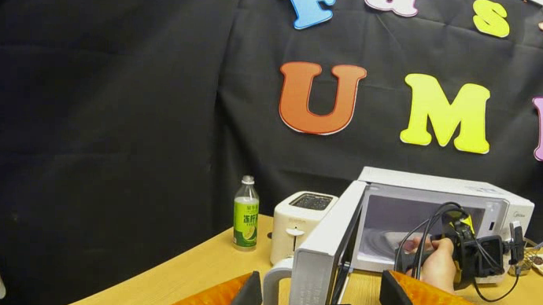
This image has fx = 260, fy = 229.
> Compared with the point at (185, 266), is the point at (312, 258) closer to the camera? Reply YES or NO.
YES
> Compared with the open door near (320, 276), is the point at (408, 103) closer to the camera? Reply YES or NO.
NO
> Compared with the point at (128, 60), is the point at (343, 5) closer to the camera? Reply YES or NO.
NO
> Compared with the point at (503, 166), is the point at (207, 196) closer to the camera? Reply YES or NO.
NO
> how far the open door near (320, 276) from the point at (207, 196)
(in centimetres)
83.0
